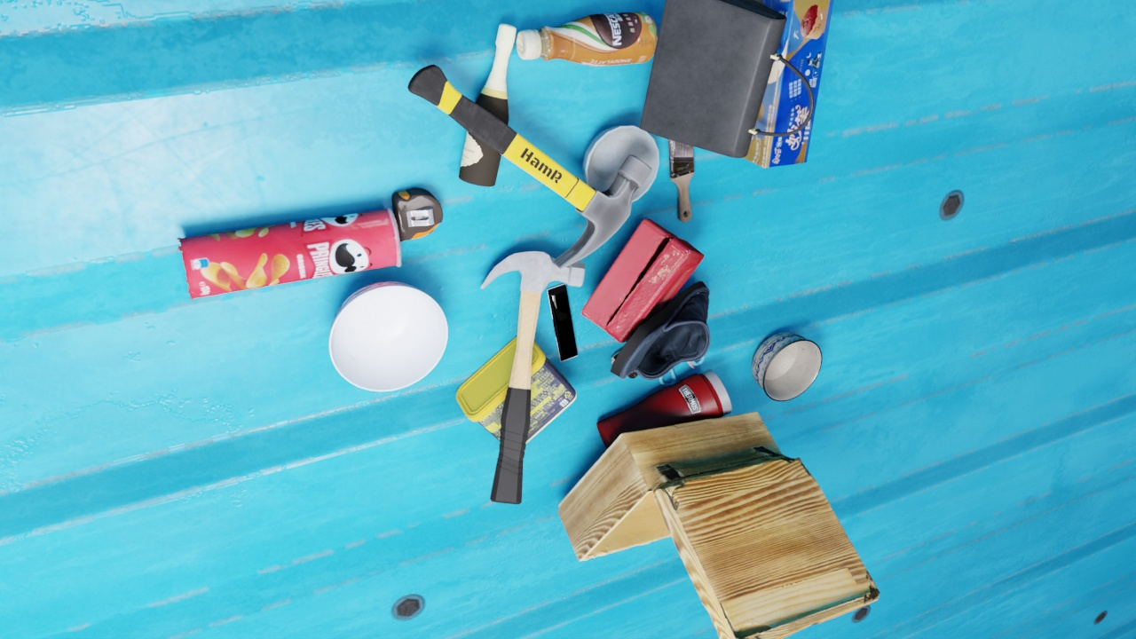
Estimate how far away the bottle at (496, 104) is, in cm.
95.6
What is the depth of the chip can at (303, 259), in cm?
92.8
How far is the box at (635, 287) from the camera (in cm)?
109.6
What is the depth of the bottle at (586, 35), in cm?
95.9
